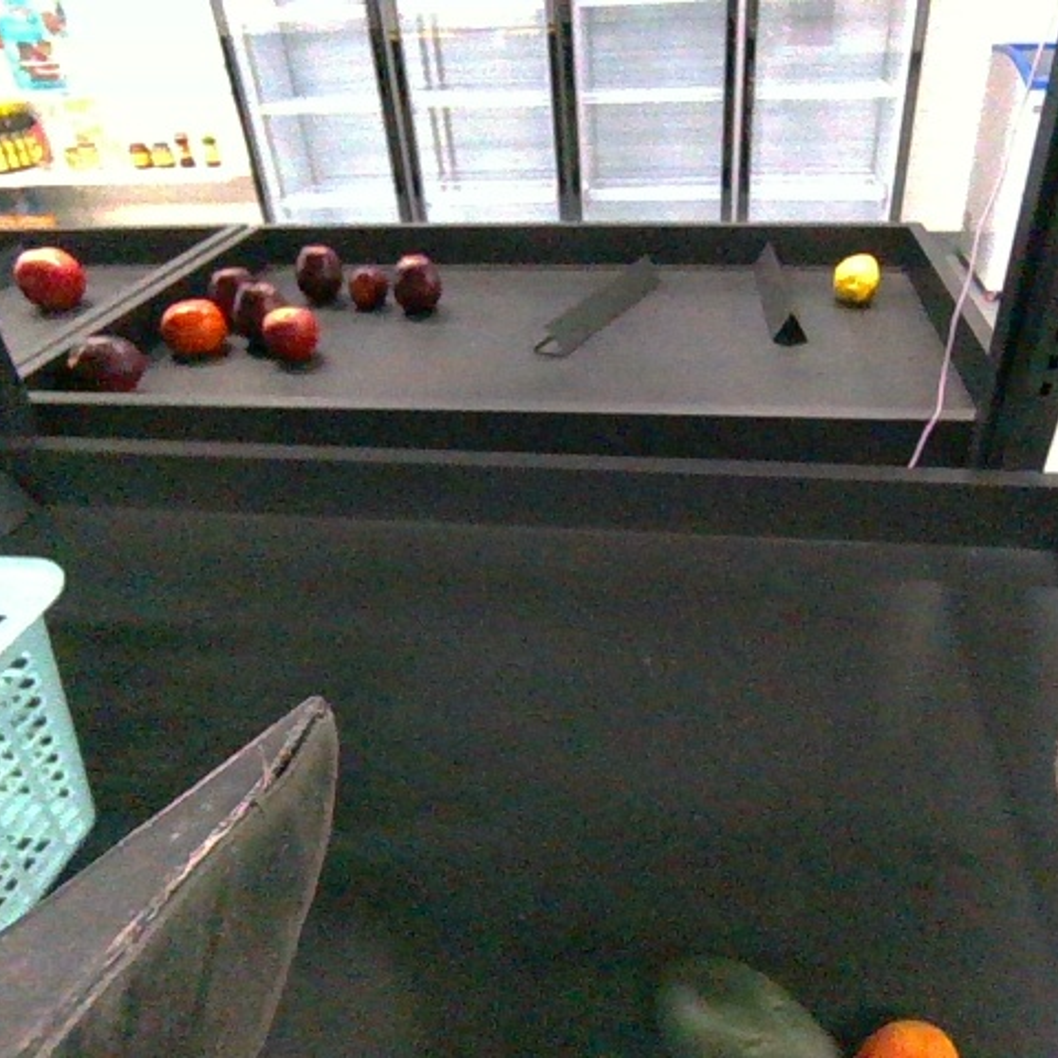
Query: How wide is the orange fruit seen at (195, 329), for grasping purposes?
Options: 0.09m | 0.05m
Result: 0.09m
